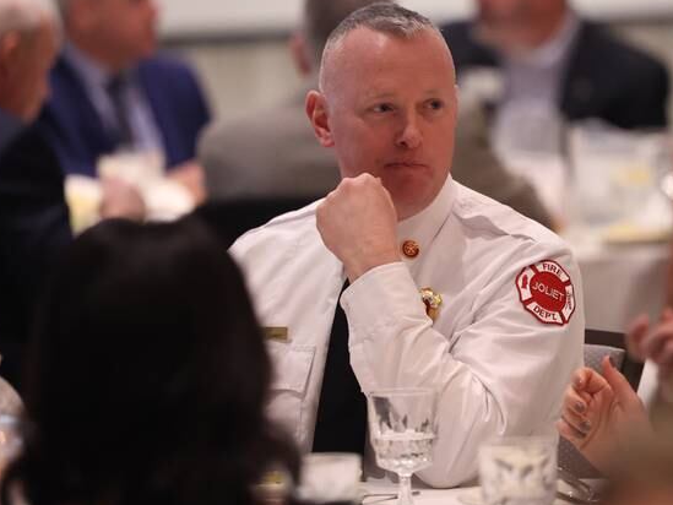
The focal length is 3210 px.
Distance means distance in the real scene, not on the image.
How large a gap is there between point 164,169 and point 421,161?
7.65m

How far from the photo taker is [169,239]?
290 centimetres

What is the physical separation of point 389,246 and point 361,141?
1.47 feet

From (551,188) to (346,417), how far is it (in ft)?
18.4

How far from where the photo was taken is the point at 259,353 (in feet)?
9.54

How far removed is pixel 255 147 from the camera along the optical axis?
31.3 ft

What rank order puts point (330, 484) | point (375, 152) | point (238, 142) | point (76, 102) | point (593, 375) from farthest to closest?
point (76, 102) → point (238, 142) → point (375, 152) → point (593, 375) → point (330, 484)

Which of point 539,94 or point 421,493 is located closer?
point 421,493

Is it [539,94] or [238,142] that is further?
[539,94]

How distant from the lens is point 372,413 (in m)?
4.44

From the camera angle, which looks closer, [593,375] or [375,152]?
[593,375]

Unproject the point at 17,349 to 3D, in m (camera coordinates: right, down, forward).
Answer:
(-0.80, 0.25, 8.09)

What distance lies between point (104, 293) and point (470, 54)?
35.9ft

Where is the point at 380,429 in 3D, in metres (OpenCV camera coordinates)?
(0.06, 0.24, 4.41)

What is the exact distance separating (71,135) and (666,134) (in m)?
2.44

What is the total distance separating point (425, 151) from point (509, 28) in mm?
8056

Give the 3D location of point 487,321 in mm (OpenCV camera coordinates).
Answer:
(245, 113, 5208)

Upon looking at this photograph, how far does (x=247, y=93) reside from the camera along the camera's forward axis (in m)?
16.1

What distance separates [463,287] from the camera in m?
5.36

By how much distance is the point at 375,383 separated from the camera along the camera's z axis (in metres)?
5.02

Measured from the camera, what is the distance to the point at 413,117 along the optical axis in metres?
5.38

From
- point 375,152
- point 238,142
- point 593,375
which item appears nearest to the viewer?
point 593,375

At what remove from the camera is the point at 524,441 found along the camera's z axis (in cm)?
392
